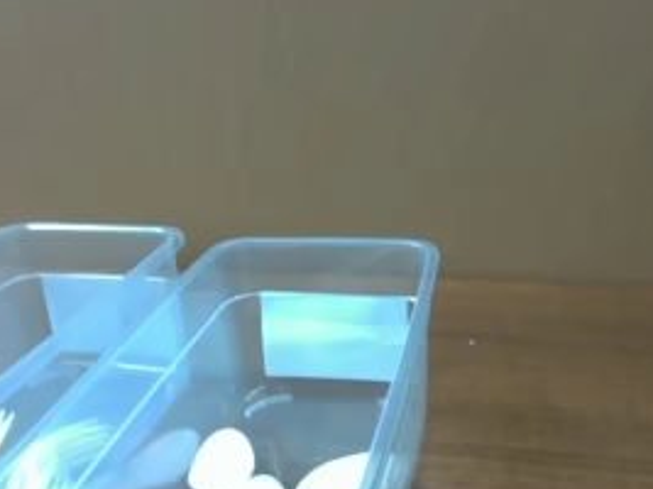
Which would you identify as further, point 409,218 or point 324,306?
point 409,218

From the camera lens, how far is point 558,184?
58.8cm

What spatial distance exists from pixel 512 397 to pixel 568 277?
0.180 metres

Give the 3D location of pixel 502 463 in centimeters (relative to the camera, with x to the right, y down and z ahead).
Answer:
(9.4, 11.6, 40.8)

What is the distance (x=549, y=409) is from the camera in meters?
0.450

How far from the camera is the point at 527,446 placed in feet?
1.383

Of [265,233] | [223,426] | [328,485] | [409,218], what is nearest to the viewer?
[328,485]

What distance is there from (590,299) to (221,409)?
28.6 cm

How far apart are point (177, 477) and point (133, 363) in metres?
0.069

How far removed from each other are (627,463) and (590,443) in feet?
0.079

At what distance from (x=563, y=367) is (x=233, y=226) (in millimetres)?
310

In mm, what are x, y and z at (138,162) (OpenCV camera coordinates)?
(-153, -67, 680)

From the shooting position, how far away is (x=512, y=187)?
1.966 feet

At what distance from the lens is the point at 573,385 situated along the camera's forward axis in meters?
0.473

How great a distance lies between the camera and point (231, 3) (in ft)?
1.983

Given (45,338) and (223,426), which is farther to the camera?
(45,338)

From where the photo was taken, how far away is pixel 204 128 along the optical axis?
65.1cm

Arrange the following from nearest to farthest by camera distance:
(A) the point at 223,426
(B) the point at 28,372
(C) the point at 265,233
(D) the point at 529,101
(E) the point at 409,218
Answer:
(A) the point at 223,426
(B) the point at 28,372
(D) the point at 529,101
(E) the point at 409,218
(C) the point at 265,233

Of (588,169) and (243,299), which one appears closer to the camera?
(243,299)

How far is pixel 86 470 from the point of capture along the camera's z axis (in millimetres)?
435

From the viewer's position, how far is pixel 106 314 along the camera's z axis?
0.539 metres

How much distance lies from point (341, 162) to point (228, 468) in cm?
29.0

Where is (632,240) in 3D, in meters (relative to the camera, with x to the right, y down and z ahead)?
(0.235, -0.003, 0.589)
